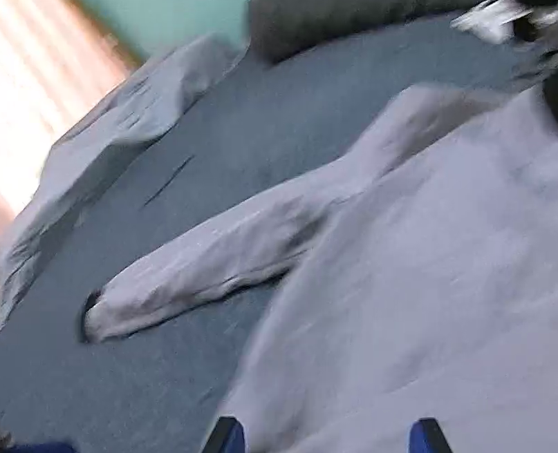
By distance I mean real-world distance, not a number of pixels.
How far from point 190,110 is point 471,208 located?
975 millimetres

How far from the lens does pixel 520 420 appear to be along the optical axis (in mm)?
193

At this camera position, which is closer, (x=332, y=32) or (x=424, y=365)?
(x=424, y=365)

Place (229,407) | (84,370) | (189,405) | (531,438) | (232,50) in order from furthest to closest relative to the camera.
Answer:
(232,50) > (84,370) > (189,405) > (229,407) > (531,438)

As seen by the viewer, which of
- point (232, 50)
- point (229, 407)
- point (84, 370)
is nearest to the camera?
point (229, 407)

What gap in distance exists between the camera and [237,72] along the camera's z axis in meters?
1.196

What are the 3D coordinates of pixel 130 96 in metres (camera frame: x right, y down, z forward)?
(-0.498, -0.453, 1.324)

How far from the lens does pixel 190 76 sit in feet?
3.901

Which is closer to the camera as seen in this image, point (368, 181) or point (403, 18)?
point (368, 181)

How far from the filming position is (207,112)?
1.052 meters

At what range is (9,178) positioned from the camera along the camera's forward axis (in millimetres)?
1415

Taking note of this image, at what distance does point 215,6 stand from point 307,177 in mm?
1124

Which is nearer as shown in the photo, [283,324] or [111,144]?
[283,324]

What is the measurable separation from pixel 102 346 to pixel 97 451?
176mm

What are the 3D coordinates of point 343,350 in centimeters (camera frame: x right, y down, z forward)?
(4.9, 9.3, 30.6)

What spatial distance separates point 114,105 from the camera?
1341 mm

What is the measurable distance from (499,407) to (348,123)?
472mm

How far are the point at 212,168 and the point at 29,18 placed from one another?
1363 millimetres

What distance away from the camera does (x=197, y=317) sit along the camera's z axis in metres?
0.465

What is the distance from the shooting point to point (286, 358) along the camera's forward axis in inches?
12.53

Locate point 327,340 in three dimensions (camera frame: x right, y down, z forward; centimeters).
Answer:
(3.7, 8.8, 31.8)

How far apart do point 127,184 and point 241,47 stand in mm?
677

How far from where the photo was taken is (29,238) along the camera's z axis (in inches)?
37.66
